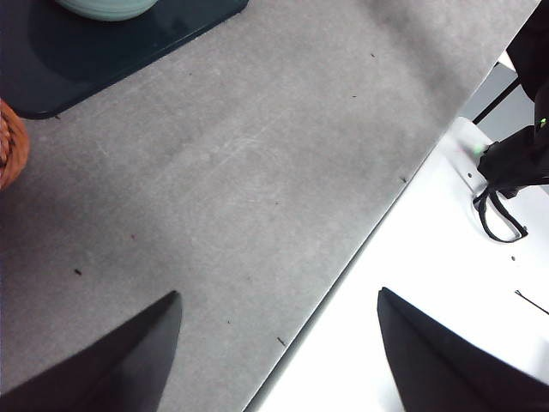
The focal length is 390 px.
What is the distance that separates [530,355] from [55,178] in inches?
18.62

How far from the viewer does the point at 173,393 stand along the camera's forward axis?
0.270 m

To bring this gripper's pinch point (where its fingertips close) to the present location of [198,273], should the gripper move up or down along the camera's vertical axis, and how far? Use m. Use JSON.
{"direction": "down", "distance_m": 0.022}

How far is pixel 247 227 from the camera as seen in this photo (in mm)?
332

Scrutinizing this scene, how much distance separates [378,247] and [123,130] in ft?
0.826

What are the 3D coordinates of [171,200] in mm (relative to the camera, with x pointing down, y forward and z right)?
(-5, 314, -88)

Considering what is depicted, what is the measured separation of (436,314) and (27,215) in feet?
1.163

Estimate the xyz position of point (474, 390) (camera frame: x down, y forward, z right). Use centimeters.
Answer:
(3.3, 7.0, 3.5)

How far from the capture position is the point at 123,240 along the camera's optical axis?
29.0cm

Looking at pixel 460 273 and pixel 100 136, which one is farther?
pixel 460 273

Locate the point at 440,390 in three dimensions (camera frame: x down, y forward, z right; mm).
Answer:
(39, 83, 34)

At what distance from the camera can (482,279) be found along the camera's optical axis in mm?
414

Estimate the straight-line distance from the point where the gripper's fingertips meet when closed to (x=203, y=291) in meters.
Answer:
0.191

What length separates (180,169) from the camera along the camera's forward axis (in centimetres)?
32.6

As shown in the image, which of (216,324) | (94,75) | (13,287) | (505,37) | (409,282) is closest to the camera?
(13,287)

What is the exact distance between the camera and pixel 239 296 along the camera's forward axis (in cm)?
31.0

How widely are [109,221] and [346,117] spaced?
0.260m

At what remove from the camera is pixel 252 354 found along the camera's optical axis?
299mm

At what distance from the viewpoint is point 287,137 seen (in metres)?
0.380

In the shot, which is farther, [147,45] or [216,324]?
[147,45]

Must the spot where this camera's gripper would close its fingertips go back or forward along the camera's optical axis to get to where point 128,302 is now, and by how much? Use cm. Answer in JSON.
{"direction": "forward", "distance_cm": 15.4}

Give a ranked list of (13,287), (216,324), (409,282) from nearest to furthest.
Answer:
(13,287) < (216,324) < (409,282)

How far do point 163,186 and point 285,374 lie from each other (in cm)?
17.7

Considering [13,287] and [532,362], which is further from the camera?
[532,362]

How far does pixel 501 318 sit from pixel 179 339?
1.070ft

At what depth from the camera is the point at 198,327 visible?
0.291 meters

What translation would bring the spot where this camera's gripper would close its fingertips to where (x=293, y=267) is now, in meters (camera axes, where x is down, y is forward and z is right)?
(0.023, 0.213, 0.010)
